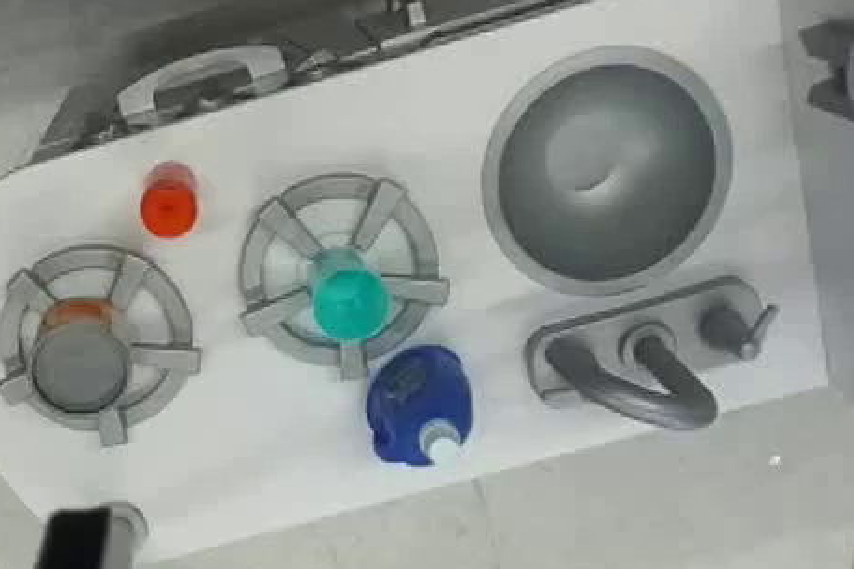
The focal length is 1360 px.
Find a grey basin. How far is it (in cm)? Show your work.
Pixel: (614, 149)
Edges: (486, 171), (730, 171)
Size in pixels = 730 - 486 = 244 px
True size ≈ 16.0 cm
Distance = focal length × true size / size in pixels = 1360 × 16.0 / 244 = 89.2 cm
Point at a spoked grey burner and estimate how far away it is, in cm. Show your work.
Pixel: (93, 317)
Edges: (6, 297), (185, 380)
Size in pixels = √((185 - 6)² + (380 - 297)²) = 197 px
True size ≈ 13.1 cm
Distance = focal length × true size / size in pixels = 1360 × 13.1 / 197 = 90.4 cm
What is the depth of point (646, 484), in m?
1.488
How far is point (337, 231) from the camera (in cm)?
89.9
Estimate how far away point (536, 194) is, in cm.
90.6
